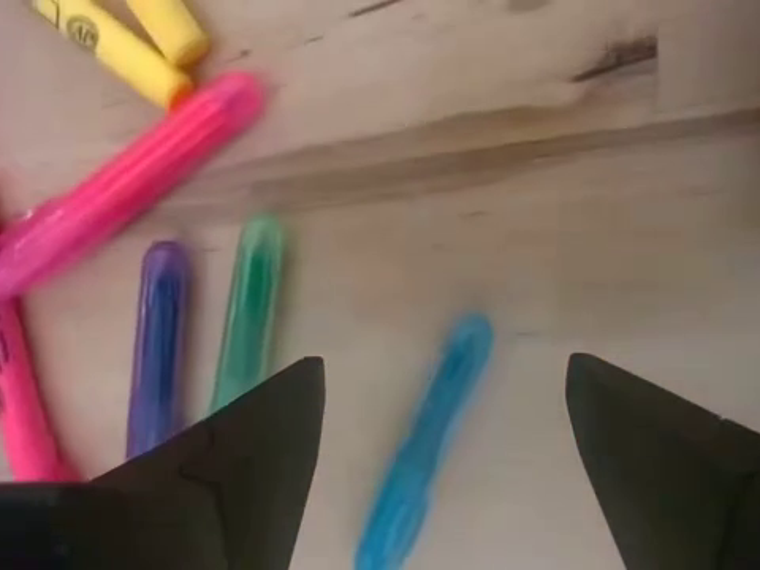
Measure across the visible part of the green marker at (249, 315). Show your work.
Actual span ~ 1.1 cm
Edge pixels: (228, 312), (273, 319)
Span in the image = sqrt((273 - 228)**2 + (319 - 312)**2) = 46 px
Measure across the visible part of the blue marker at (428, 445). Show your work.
Actual span ~ 1.1 cm
Edge pixels: (406, 437), (445, 452)
Span in the image = sqrt((445 - 406)**2 + (452 - 437)**2) = 42 px
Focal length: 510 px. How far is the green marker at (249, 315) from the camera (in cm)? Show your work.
Distance = focal length * actual span / span in the image = 510 * 1.1 / 46 = 12.2 cm
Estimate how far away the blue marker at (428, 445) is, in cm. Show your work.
Distance = focal length * actual span / span in the image = 510 * 1.1 / 42 = 13.4 cm
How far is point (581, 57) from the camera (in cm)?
9.6
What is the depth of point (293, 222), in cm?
11.8
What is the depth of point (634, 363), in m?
0.118
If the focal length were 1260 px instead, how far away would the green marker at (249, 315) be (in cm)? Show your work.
Distance = focal length * actual span / span in the image = 1260 * 1.1 / 46 = 30.1 cm
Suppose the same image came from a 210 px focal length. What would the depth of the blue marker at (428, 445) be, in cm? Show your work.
Distance = focal length * actual span / span in the image = 210 * 1.1 / 42 = 5.5 cm
